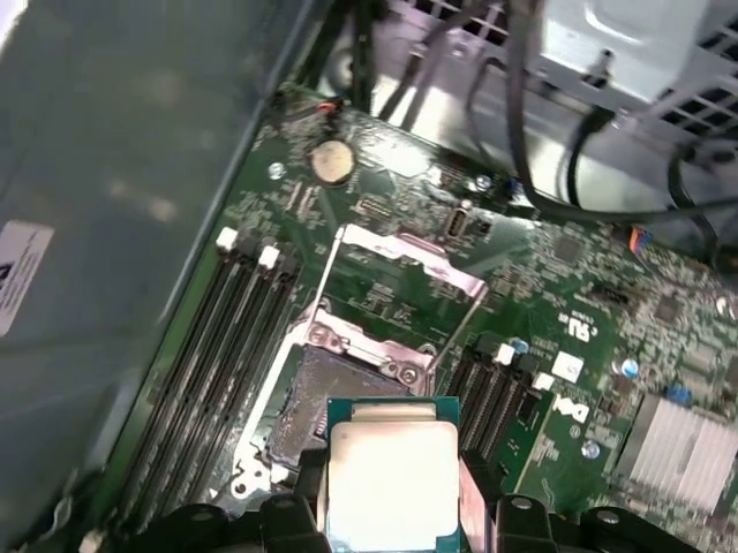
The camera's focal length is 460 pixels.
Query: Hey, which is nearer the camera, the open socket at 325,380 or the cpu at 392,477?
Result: The cpu.
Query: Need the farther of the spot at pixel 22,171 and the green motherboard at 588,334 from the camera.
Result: The green motherboard at 588,334.
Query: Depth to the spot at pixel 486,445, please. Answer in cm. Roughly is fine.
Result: About 22 centimetres.
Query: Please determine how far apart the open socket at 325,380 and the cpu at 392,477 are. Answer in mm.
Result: About 75 millimetres.
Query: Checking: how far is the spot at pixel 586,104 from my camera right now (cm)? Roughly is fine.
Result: About 24 centimetres.
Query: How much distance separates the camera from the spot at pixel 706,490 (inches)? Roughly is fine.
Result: About 8 inches.
